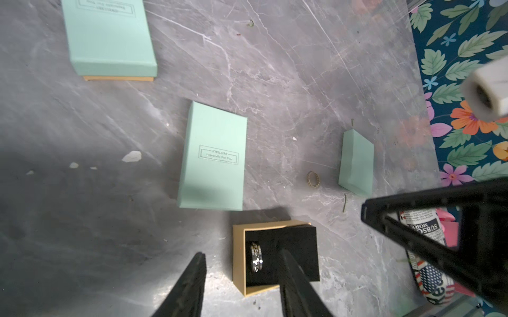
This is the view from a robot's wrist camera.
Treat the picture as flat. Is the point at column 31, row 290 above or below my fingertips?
Below
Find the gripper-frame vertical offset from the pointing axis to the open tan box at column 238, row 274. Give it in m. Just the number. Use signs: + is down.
0.064
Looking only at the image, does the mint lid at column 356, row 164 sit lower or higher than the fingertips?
Higher
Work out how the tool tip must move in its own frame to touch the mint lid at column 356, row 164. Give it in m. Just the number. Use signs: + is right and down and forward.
0.155, 0.031, 0.157
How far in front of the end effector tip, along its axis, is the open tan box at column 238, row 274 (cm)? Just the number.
3.3
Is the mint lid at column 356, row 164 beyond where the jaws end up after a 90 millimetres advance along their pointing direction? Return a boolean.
True
